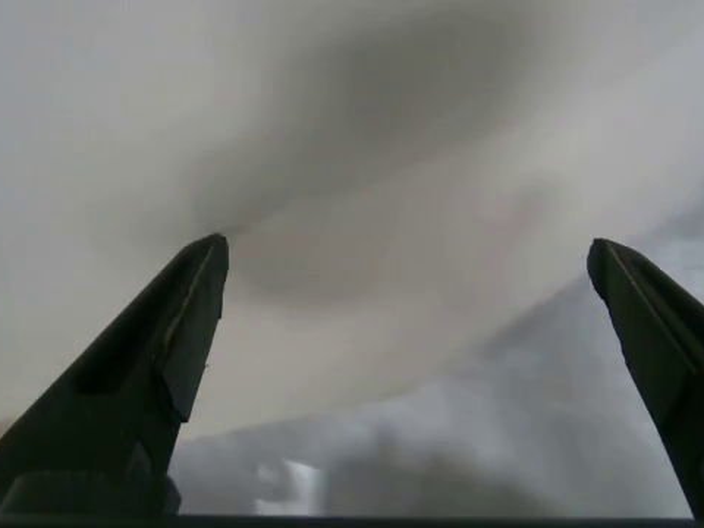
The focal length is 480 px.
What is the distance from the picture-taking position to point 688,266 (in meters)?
0.58

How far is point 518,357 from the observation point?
656mm

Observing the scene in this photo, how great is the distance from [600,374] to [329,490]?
1.418ft

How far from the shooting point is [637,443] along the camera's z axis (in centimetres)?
56.6

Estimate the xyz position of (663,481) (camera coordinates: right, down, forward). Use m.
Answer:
(0.368, 0.258, 0.545)

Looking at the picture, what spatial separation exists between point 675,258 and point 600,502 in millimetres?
318

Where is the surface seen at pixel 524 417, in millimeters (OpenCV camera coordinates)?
(232, 207, 634)

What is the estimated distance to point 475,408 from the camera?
0.67 meters

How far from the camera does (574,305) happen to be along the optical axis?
0.64 m

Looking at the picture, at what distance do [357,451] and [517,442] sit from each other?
0.24 metres

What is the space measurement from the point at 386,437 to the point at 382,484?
0.217 feet

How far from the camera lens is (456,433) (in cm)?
67.0

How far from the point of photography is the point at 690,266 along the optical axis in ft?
1.90

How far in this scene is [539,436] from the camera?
2.033 feet

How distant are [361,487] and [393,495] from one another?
5.2 centimetres

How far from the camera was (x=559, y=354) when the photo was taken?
632 mm

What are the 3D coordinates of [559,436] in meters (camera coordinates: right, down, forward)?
(0.269, 0.224, 0.608)
